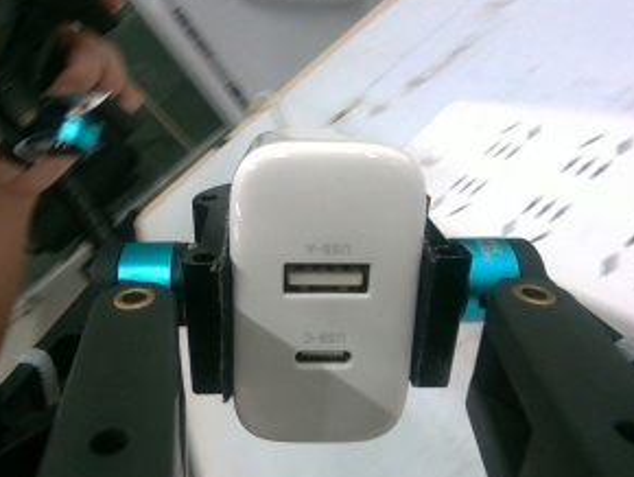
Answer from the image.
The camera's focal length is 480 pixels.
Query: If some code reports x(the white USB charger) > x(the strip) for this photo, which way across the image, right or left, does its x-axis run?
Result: left
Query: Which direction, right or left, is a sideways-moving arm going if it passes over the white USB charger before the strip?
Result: right
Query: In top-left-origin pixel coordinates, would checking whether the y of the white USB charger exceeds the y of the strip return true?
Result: yes
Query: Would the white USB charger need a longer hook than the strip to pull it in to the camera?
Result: no
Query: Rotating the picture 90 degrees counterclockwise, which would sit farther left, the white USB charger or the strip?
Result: the strip
